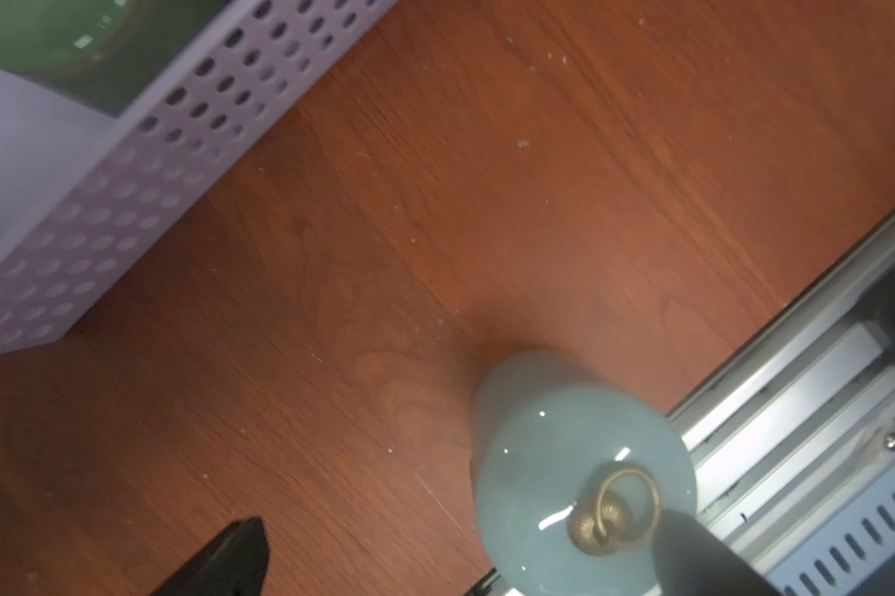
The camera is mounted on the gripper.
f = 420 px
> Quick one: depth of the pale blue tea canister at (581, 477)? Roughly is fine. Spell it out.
fourteen centimetres
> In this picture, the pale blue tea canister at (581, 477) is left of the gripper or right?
right
